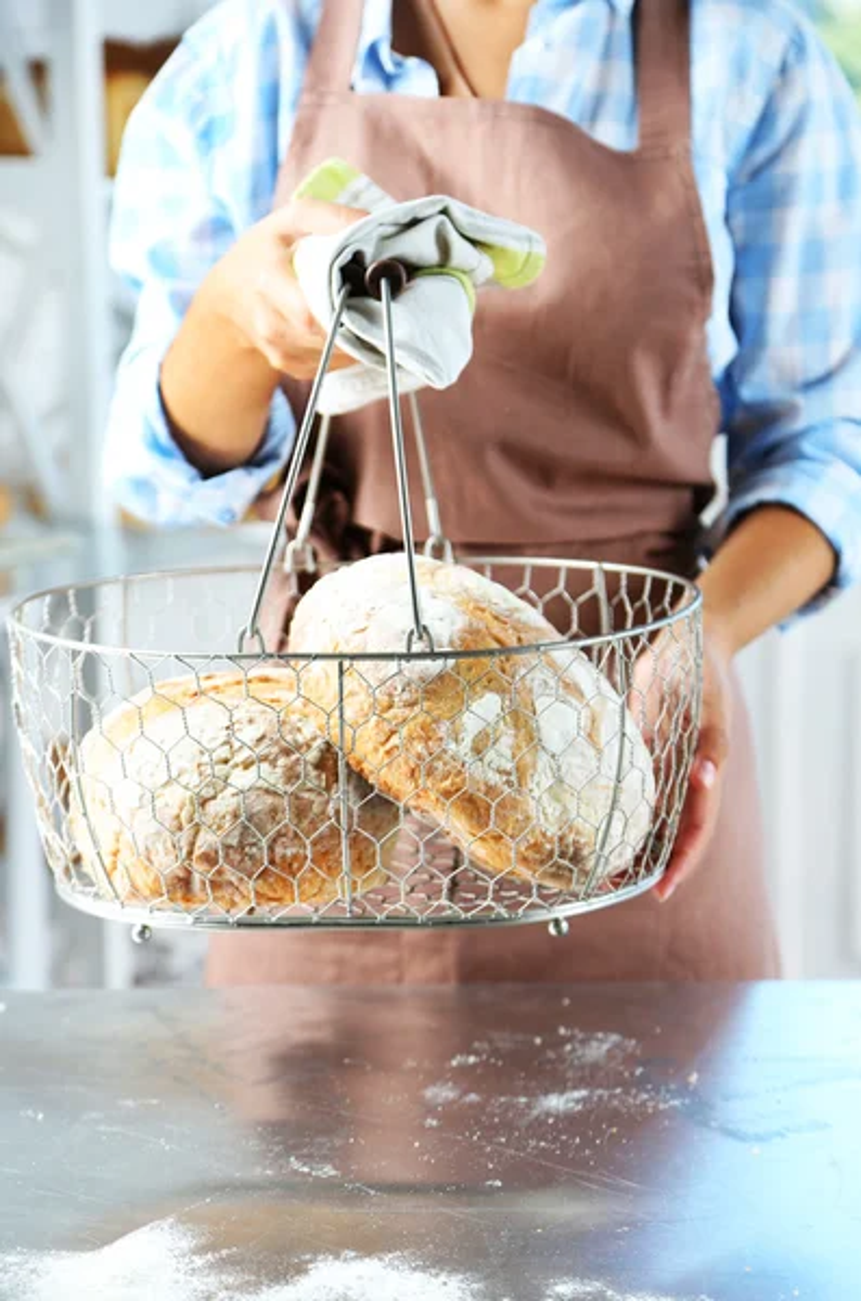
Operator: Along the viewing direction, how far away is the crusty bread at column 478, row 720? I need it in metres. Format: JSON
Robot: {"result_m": 1.36}
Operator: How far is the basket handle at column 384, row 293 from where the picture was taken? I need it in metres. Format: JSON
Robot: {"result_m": 1.31}
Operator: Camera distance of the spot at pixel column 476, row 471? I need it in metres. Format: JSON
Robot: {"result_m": 1.96}
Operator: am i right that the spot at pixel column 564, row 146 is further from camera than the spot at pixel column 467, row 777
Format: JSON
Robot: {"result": true}
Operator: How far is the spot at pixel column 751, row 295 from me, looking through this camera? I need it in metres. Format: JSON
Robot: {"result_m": 2.02}
